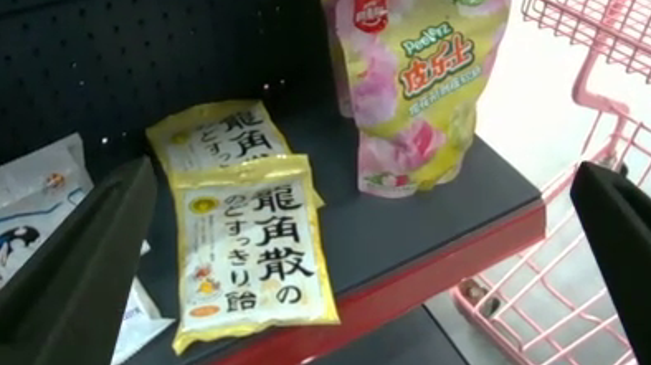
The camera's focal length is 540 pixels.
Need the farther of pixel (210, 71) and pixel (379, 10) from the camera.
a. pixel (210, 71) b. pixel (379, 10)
a
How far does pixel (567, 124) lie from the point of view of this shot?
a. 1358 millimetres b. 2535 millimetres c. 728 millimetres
a
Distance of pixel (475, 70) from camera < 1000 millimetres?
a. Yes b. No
a
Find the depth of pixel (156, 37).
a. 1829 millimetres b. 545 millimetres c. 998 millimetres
b
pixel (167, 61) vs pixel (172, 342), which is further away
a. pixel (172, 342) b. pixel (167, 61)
b
